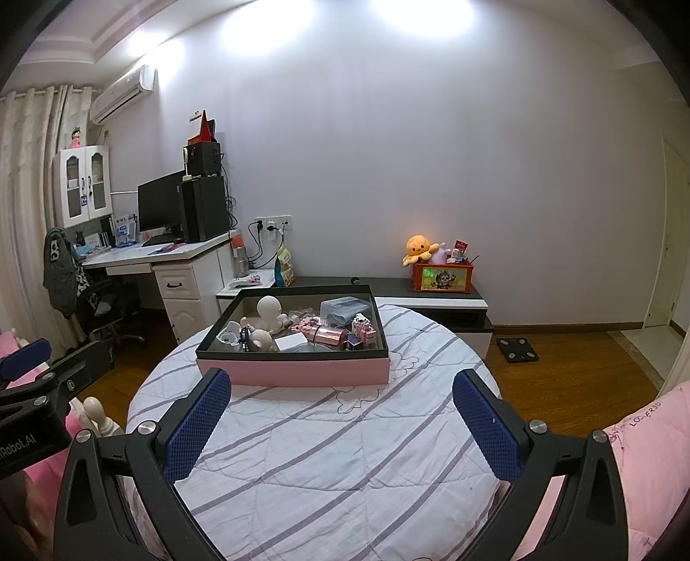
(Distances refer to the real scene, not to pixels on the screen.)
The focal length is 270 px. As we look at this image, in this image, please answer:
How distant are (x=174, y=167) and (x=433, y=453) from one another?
2.141 m

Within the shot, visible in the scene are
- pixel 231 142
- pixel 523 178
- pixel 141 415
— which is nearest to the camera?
pixel 141 415

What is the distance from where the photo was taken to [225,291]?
4.718 feet

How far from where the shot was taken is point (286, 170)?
1452mm

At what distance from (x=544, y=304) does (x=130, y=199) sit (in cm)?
344.5

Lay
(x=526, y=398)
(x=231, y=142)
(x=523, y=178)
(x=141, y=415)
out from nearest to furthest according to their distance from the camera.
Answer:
1. (x=141, y=415)
2. (x=526, y=398)
3. (x=523, y=178)
4. (x=231, y=142)

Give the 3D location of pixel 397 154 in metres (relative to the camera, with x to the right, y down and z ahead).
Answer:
(0.330, -0.804, 1.333)

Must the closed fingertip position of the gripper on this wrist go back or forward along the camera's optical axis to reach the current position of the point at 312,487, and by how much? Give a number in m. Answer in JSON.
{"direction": "forward", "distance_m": 0.086}

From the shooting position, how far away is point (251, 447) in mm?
260

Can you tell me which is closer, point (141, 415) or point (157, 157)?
point (141, 415)

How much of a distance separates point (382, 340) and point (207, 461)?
0.285 metres

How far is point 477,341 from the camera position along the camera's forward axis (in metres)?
1.276

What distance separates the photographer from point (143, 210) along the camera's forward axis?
1.497 metres

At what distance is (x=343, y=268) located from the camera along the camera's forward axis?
5.397ft

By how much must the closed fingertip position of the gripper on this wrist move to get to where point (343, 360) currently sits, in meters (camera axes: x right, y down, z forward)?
(0.004, 0.049, 0.216)

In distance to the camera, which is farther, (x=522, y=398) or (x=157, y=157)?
(x=157, y=157)

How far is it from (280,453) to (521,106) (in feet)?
6.516

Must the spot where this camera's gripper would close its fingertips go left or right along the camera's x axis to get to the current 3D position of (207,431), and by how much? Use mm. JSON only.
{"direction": "left", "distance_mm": 51}

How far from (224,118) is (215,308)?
1.246 m

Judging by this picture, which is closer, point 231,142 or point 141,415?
point 141,415

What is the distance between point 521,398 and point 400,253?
109.8 centimetres

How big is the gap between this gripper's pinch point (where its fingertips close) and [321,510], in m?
0.177

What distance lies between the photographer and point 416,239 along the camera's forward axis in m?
1.371

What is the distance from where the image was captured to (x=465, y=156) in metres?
1.266

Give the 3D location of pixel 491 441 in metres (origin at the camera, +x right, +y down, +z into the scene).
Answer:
(0.052, 0.050, 0.070)

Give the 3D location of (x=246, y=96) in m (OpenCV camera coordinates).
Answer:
(-0.598, -1.282, 1.275)

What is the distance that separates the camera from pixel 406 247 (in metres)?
1.426
